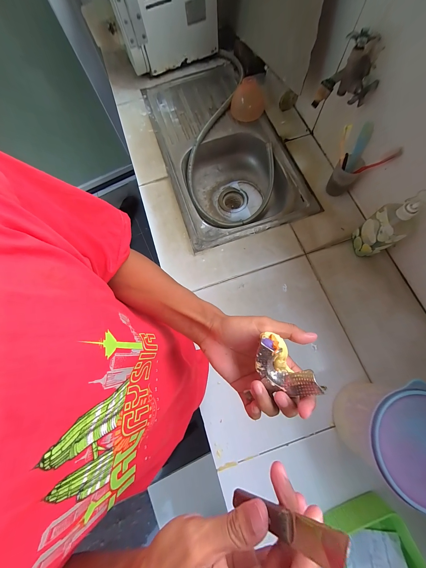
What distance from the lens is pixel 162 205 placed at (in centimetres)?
65.1

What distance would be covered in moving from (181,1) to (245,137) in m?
0.43

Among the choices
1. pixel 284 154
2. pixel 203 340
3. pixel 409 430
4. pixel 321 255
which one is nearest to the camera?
pixel 203 340

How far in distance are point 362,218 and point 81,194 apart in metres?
0.70

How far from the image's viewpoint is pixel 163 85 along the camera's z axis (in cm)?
80.0

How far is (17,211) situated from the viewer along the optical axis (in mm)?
162

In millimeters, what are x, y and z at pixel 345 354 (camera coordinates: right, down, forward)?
(321, 171, 509)

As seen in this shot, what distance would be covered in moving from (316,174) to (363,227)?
244 millimetres

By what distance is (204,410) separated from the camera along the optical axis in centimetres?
49.1

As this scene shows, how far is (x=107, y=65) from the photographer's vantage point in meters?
0.91

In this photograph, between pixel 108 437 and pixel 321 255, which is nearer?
pixel 108 437

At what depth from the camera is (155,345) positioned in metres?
0.28

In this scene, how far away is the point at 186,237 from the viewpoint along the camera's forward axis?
2.011 ft

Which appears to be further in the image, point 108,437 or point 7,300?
point 108,437

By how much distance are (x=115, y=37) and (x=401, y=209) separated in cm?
110.0

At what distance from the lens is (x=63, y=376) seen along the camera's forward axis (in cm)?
15.4

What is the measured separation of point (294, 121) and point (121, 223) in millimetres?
749

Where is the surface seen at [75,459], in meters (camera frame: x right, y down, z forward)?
(-0.106, 0.135, 0.161)

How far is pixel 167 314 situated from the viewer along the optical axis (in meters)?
0.29

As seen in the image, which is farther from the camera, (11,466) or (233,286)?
(233,286)

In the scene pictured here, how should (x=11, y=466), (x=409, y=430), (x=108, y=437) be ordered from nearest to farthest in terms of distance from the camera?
1. (x=11, y=466)
2. (x=108, y=437)
3. (x=409, y=430)

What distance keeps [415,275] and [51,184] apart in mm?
777

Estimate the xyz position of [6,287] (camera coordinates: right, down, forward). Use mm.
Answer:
(-137, 2, 139)
